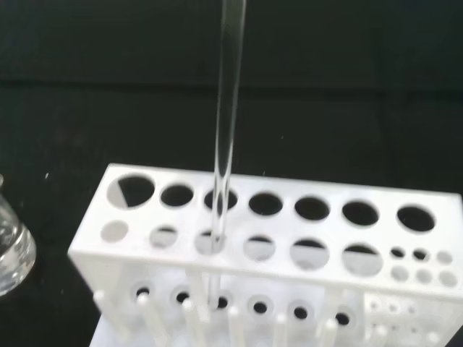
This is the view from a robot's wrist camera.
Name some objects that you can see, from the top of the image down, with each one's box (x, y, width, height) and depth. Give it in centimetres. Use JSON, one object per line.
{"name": "clear glass rod", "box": [209, 0, 37, 308], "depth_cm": 15.7}
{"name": "white test tube rack", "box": [69, 164, 394, 183], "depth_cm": 25.3}
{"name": "clear glass flask", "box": [0, 194, 36, 102], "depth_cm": 33.4}

